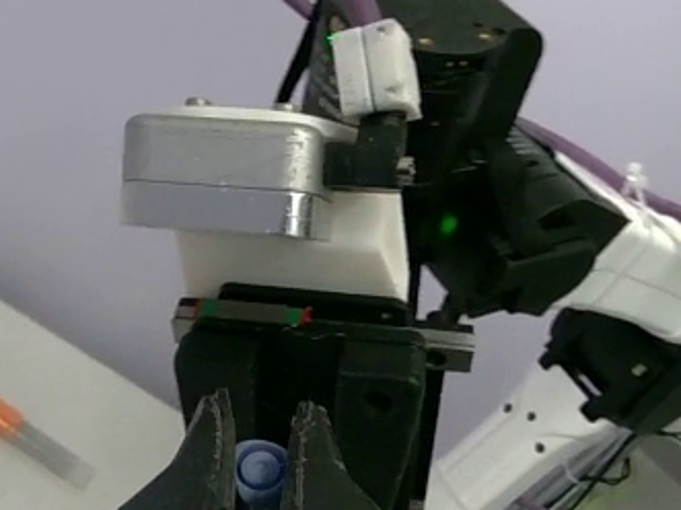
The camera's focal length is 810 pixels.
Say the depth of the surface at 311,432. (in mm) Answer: 122 millimetres.
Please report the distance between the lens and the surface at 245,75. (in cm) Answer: 75.5 centimetres.
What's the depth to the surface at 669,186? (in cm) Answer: 80.9 centimetres.
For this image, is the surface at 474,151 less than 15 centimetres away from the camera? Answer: No.
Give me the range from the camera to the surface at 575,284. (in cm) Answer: 31.4 centimetres.
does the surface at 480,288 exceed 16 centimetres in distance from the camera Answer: Yes.
